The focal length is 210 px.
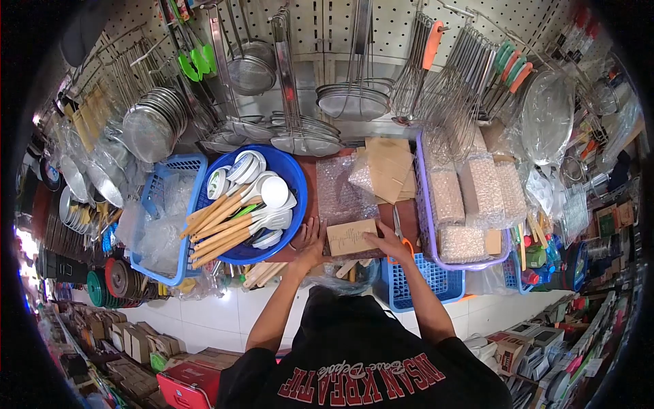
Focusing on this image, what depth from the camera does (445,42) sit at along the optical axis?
31.7 centimetres

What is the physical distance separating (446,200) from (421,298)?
253mm

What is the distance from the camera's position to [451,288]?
0.921 m

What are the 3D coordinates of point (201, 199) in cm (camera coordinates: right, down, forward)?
(-40.6, -2.0, 54.4)

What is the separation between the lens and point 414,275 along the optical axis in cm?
46.0

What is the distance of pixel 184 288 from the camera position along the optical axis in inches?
32.02

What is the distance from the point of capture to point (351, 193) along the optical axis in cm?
66.2

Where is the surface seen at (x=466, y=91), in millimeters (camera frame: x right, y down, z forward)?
(346, -303, 411)

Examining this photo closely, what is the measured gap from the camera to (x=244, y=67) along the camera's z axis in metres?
0.286

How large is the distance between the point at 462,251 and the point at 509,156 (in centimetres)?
29.4

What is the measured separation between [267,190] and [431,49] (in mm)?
531

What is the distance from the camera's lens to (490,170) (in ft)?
1.364

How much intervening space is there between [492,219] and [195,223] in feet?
2.420

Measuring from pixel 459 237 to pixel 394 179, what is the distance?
0.909 ft

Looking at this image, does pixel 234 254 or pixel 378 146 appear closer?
pixel 234 254

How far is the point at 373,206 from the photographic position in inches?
25.24

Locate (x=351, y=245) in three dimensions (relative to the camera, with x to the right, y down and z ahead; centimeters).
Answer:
(4.3, 10.4, 54.8)

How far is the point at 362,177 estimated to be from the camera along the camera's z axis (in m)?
0.623

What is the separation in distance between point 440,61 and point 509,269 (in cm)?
98.9
